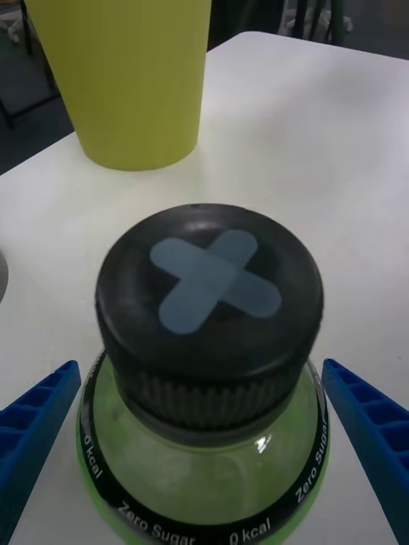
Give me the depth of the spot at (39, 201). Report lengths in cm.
37.5

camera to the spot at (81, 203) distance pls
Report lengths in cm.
37.3

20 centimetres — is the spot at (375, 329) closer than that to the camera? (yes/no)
No.

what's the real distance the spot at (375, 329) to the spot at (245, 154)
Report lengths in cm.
27.7

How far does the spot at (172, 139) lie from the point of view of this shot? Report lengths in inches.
15.7

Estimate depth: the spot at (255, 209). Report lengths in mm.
368

